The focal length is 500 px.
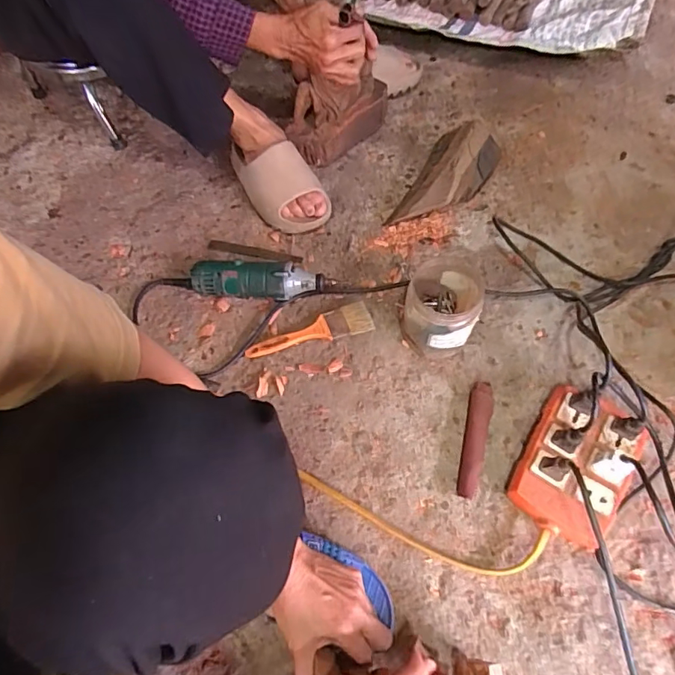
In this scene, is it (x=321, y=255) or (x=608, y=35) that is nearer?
(x=321, y=255)

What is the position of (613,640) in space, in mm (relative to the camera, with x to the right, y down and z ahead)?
(291, 321, 547)

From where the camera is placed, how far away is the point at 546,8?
1075mm

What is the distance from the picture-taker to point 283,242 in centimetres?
79.5

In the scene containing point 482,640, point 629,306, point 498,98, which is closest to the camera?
point 482,640

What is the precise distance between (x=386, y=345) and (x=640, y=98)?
0.726 metres

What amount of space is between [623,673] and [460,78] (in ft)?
3.133

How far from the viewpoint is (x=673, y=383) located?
690 millimetres

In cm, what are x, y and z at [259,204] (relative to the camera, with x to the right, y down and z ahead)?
(-12.7, -21.4, 79.3)

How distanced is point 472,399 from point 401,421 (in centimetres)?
9.5

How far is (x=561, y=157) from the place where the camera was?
2.920ft

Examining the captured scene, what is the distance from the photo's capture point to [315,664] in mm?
472

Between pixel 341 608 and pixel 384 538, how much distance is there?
126 millimetres

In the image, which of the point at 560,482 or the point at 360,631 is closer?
the point at 360,631

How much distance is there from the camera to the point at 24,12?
1.784 feet

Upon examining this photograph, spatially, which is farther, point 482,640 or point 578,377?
point 578,377

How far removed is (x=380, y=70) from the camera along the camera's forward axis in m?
0.890

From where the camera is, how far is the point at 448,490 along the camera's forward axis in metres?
0.616

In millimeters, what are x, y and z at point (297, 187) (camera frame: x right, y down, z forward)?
(-63, -230, 757)

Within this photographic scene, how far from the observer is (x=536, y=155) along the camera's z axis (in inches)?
34.97

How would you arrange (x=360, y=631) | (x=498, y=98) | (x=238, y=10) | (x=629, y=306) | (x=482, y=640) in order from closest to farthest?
(x=360, y=631) < (x=482, y=640) < (x=238, y=10) < (x=629, y=306) < (x=498, y=98)

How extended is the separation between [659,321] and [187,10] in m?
0.791

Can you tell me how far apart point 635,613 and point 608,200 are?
61.2 centimetres
